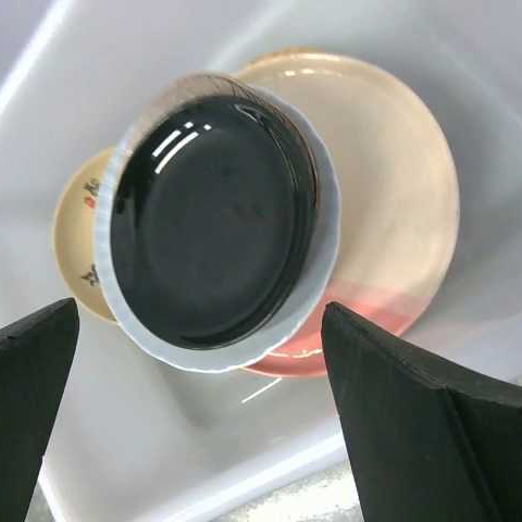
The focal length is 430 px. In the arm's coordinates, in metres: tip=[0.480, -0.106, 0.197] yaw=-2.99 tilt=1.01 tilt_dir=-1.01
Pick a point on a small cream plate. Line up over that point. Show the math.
Small cream plate: pixel (74, 218)
Spot straight below the gripper: (295, 295)
Offset right in the image ≈ -0.208 m
Offset up in the image ≈ 0.055 m
Image right, in the arm's axes = (cos(yaw), sin(yaw)) = (cos(-2.99), sin(-2.99)) = (-0.989, -0.151)
Image up, in the arm's axes = (-sin(yaw), cos(yaw)) = (0.151, -0.989)
Move = offset right × image right + offset up × image up = -0.208 × (-0.989, -0.151) + 0.055 × (0.151, -0.989) = (0.214, -0.023) m
Target = tip + move = (0.480, -0.106) + (0.214, -0.023) = (0.694, -0.129) m
Distance to move = √(0.214² + (-0.023)²) = 0.215 m
Lined up to begin with (within 0.02 m)? 0.215 ≥ 0.02, so no
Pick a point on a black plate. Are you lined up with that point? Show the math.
Black plate: pixel (214, 212)
Spot straight below the gripper: (295, 295)
Offset right in the image ≈ -0.048 m
Offset up in the image ≈ 0.047 m
Image right, in the arm's axes = (cos(yaw), sin(yaw)) = (cos(-2.99), sin(-2.99)) = (-0.989, -0.151)
Image up, in the arm's axes = (-sin(yaw), cos(yaw)) = (0.151, -0.989)
Move = offset right × image right + offset up × image up = -0.048 × (-0.989, -0.151) + 0.047 × (0.151, -0.989) = (0.055, -0.039) m
Target = tip + move = (0.480, -0.106) + (0.055, -0.039) = (0.535, -0.145) m
Distance to move = √(0.055² + (-0.039)²) = 0.067 m
Lined up (within 0.02 m)? 0.067 ≥ 0.02, so no
